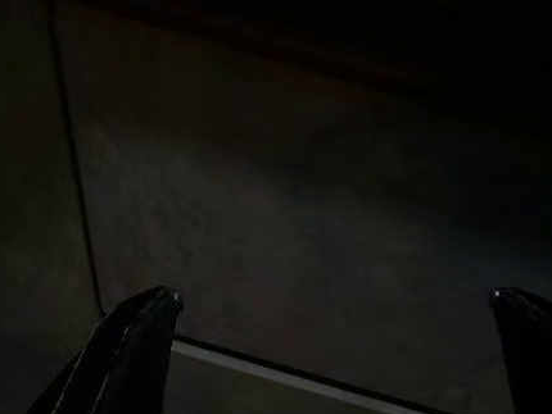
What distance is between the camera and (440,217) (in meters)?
0.178

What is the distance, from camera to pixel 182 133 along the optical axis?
0.599ft

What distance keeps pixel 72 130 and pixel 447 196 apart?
13.5cm

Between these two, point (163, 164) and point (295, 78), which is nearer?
point (295, 78)

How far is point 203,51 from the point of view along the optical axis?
0.516 ft

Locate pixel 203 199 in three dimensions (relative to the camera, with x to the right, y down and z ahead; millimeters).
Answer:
(-28, -3, 203)

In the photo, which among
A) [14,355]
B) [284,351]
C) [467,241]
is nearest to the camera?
[467,241]

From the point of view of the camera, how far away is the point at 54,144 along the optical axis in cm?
20.3

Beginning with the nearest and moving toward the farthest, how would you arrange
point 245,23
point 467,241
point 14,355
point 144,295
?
point 144,295 → point 245,23 → point 467,241 → point 14,355

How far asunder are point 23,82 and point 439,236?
0.154 meters

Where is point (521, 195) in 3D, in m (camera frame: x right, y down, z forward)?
(0.078, -0.004, 0.162)

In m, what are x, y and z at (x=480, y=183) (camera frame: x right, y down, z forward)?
(0.065, -0.007, 0.164)

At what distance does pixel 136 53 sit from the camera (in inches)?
6.47

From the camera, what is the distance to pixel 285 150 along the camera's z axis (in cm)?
17.5

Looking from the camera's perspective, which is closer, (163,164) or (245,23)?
(245,23)

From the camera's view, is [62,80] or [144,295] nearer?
[144,295]

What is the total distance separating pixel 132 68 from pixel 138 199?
6.1 centimetres

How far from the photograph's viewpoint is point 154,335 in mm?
95

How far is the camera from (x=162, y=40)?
158 mm

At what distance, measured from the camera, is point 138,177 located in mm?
204

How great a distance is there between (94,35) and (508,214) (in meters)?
0.142

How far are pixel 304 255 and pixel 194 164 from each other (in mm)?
57

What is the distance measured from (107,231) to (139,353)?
15.5 cm
